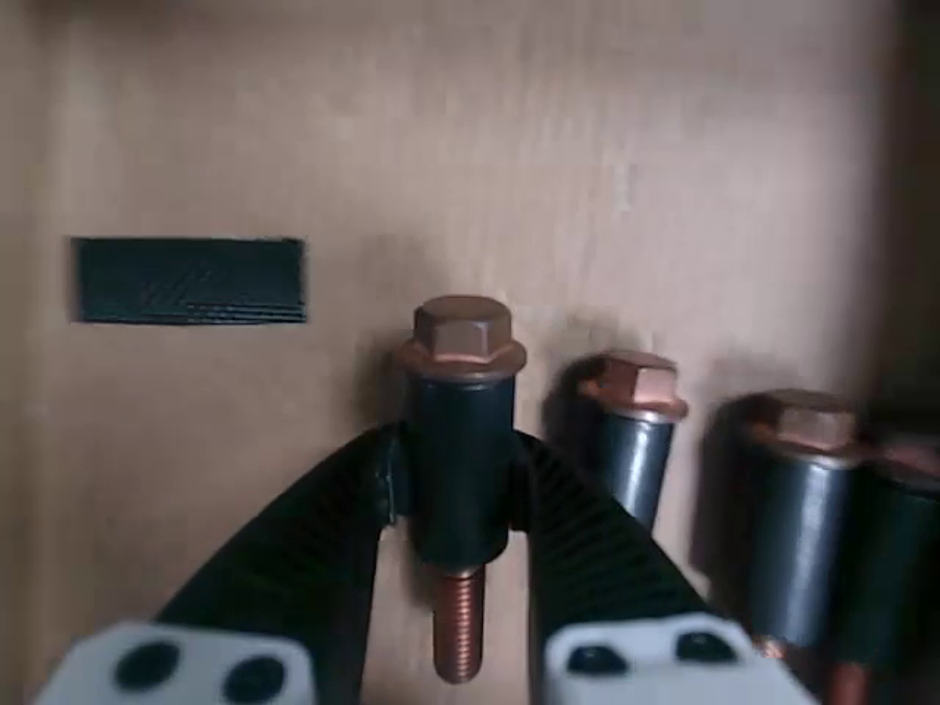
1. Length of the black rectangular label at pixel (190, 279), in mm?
49 mm
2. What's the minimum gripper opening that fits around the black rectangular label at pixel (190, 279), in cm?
1.8 cm
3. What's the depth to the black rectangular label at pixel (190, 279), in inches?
5.4 in
